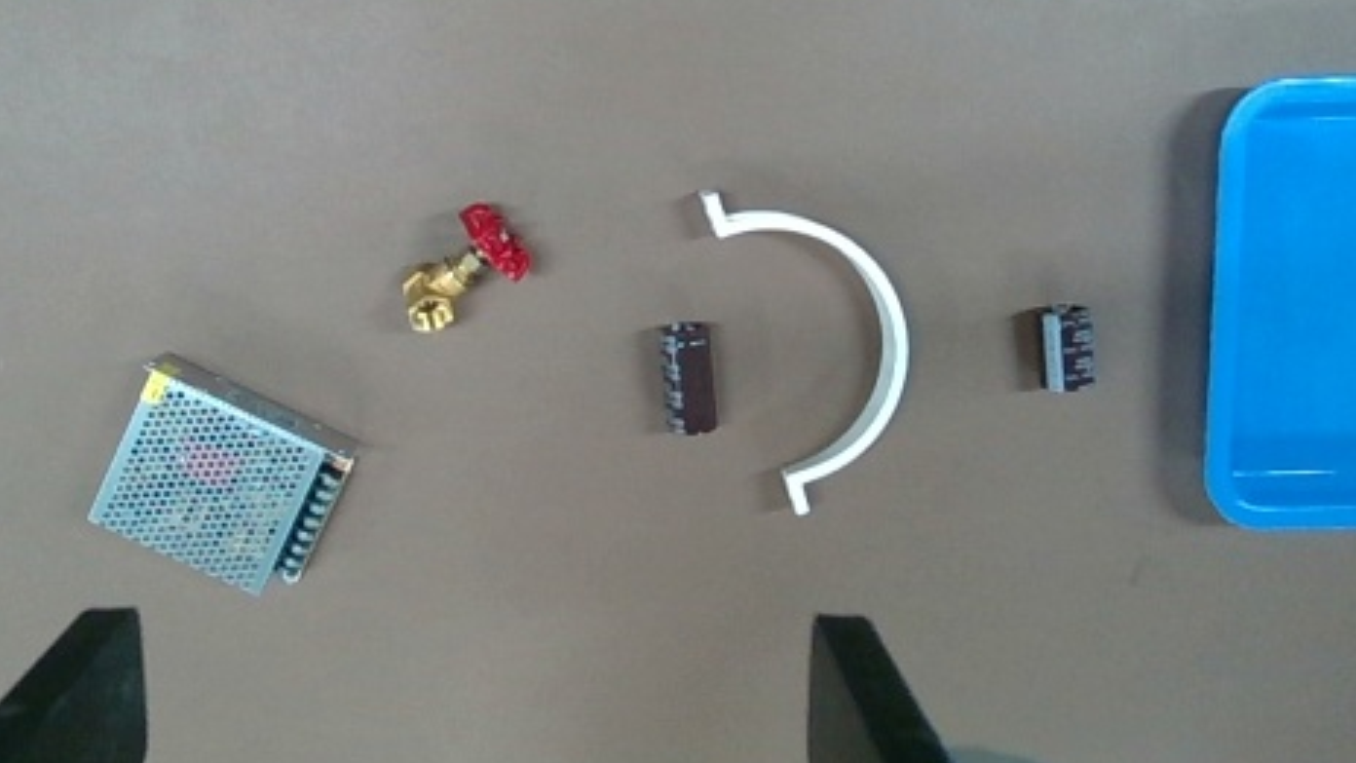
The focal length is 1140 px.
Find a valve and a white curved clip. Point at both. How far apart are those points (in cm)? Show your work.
Valve: at (436, 282), depth ≈ 64.4 cm
White curved clip: at (892, 375), depth ≈ 66.1 cm
Gap in the image plane ≈ 27.0 cm
Depth gap = 66.1 - 64.4 = 1.7 cm
Total distance = sqrt(gap in the image plane^2 + depth gap^2) = sqrt(27.0^2 + 1.7^2) = 27.1 cm
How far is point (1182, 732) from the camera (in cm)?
70.9
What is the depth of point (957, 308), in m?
0.678
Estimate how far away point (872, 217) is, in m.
0.671
